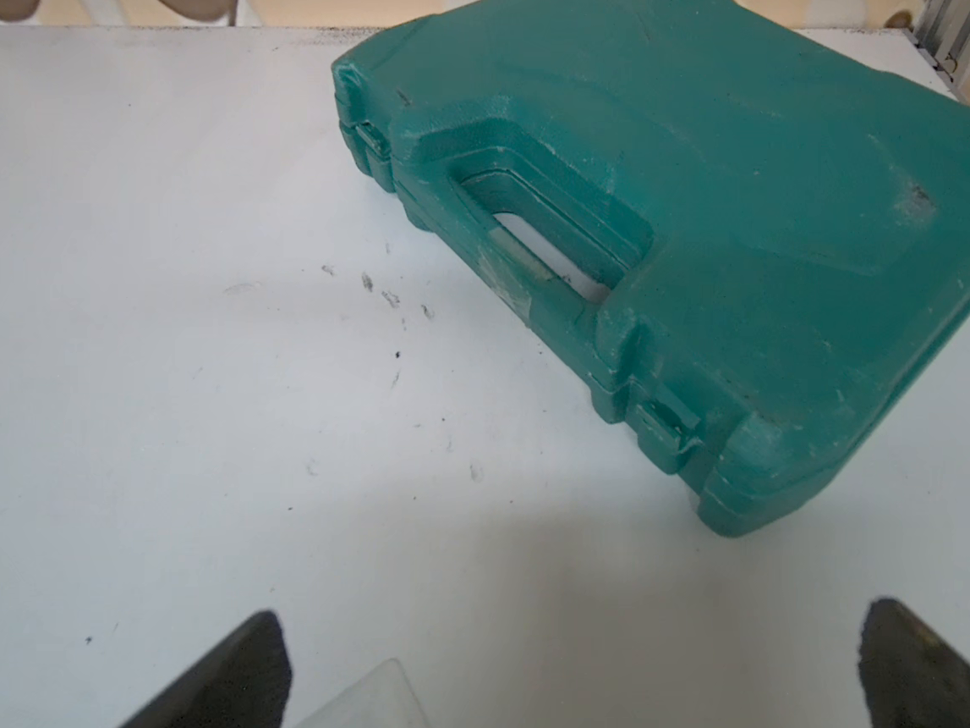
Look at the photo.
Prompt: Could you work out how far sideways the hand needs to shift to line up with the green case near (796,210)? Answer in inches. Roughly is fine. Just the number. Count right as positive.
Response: 3

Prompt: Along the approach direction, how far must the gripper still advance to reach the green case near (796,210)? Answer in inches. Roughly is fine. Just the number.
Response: 5

